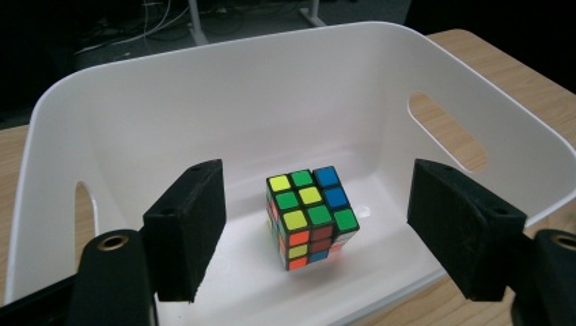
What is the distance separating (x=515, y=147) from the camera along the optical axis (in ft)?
0.60

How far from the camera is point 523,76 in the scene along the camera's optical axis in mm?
468

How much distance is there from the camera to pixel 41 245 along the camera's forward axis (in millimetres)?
119

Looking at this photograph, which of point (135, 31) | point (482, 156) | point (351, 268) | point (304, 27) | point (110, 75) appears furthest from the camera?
point (304, 27)

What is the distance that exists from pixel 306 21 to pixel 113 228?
1.94 m

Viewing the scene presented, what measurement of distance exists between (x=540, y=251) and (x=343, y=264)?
208 mm

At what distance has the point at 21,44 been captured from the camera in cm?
102.8

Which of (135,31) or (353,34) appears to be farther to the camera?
(135,31)

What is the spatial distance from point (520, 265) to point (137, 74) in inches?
8.20

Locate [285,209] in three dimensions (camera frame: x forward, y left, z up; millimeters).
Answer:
(217, 1, -35)

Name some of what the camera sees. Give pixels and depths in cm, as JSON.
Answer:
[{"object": "multicoloured puzzle cube", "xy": [310, 216], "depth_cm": 21.3}, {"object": "bin", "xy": [224, 88], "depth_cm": 22.4}]

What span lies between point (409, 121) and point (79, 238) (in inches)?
12.27

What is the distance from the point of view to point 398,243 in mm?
272

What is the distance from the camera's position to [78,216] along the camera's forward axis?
0.894ft

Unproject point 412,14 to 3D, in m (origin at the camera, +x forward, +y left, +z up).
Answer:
(1.384, -0.595, 0.704)

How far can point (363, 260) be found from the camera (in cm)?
26.0

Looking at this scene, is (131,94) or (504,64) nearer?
(131,94)

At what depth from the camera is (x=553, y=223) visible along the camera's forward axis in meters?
0.30
